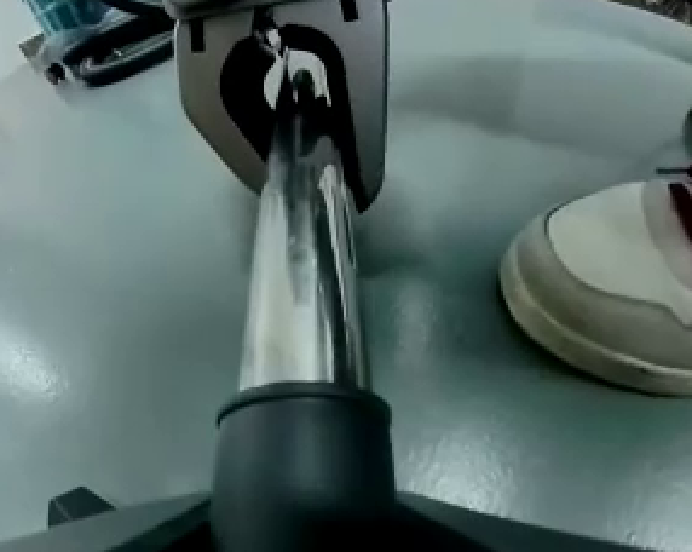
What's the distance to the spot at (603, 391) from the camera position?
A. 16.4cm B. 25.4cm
A
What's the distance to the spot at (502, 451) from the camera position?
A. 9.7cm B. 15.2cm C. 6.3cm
B
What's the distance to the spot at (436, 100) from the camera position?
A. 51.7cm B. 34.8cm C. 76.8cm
B
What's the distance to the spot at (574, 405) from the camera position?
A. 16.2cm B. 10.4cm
A
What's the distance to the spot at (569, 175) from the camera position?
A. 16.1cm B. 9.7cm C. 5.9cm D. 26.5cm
D
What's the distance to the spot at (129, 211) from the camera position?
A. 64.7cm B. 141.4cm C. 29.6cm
C
